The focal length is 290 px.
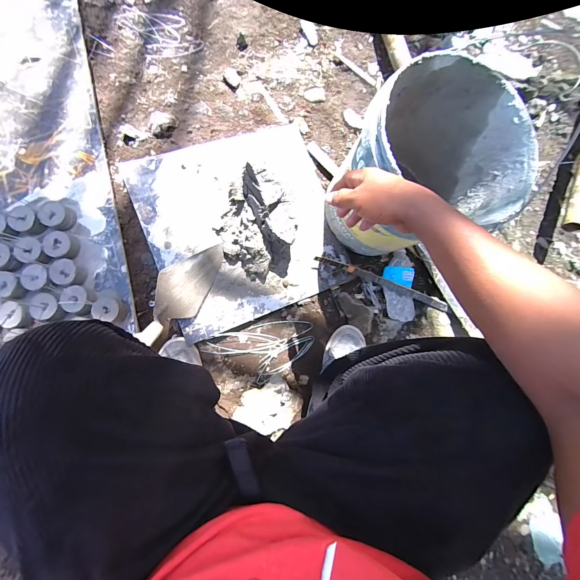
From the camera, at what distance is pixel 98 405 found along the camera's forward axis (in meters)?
0.233

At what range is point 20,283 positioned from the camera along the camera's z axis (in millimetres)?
570

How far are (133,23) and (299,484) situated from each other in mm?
1060

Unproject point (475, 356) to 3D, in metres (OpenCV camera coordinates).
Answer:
(0.173, 0.062, 0.268)

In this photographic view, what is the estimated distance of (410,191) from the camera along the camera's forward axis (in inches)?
12.15

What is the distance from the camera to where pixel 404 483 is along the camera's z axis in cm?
26.8

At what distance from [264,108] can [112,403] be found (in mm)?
768

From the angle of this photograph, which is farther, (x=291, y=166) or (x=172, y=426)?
(x=291, y=166)

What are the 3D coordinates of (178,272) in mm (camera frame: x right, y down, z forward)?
(-223, -35, 575)

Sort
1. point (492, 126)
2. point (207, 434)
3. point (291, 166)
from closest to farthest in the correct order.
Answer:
point (207, 434), point (492, 126), point (291, 166)

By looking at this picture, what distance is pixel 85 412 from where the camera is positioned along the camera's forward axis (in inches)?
8.83

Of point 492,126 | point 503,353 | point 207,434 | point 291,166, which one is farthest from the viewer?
point 291,166

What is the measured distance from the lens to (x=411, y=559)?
262 millimetres

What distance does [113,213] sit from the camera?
2.052 feet

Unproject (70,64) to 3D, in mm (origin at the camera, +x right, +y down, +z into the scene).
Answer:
(-496, -508, 649)

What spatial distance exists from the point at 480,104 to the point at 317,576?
2.390 feet

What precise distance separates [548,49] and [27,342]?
4.473ft

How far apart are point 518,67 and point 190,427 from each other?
1.200 meters

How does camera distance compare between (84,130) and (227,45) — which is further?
(227,45)

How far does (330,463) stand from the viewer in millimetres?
316

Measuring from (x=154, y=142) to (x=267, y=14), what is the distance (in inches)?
19.50

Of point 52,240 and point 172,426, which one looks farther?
point 52,240

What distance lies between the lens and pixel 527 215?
81.6 centimetres
